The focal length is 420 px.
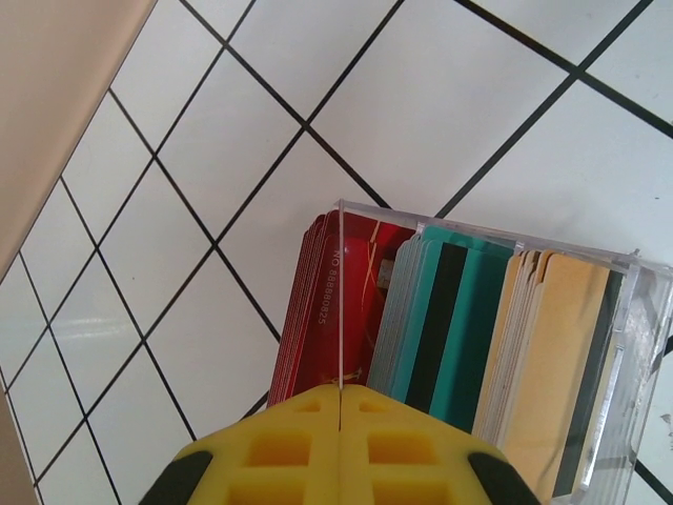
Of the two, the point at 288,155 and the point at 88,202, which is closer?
the point at 288,155

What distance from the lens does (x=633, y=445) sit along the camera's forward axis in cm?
15.7

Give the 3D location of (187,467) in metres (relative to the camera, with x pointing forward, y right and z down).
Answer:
(0.061, -0.022, 0.031)

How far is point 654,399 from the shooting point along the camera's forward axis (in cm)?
15.5

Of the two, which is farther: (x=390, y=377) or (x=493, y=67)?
(x=493, y=67)

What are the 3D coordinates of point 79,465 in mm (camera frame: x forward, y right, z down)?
(339, -210, 174)

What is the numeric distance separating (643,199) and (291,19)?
8.57 inches

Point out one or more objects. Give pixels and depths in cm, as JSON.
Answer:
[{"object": "cards", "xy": [441, 317], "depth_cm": 14.0}, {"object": "box", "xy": [635, 346], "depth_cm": 15.8}]

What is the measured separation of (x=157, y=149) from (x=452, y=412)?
11.20 inches

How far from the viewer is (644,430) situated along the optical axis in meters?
0.156

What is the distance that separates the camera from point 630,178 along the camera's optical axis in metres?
0.164

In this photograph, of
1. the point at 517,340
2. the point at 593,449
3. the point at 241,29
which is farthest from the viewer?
the point at 241,29

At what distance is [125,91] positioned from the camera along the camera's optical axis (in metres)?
0.345

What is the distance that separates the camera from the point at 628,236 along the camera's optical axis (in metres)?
0.163

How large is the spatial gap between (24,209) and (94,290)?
15.6 cm

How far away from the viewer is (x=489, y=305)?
13.8 cm

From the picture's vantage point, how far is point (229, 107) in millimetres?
282

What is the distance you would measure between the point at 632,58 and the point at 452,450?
181mm
